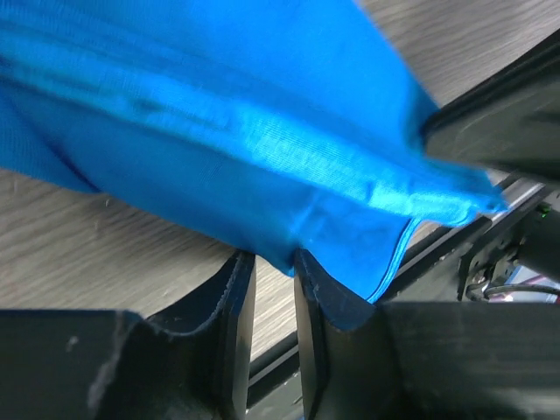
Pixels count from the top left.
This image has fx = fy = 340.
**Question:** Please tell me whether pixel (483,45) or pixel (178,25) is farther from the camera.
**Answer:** pixel (483,45)

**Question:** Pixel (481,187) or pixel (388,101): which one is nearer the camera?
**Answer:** pixel (388,101)

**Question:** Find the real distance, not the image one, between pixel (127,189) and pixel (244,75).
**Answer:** ~4.6 centimetres

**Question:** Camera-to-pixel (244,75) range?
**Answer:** ~9.8 centimetres

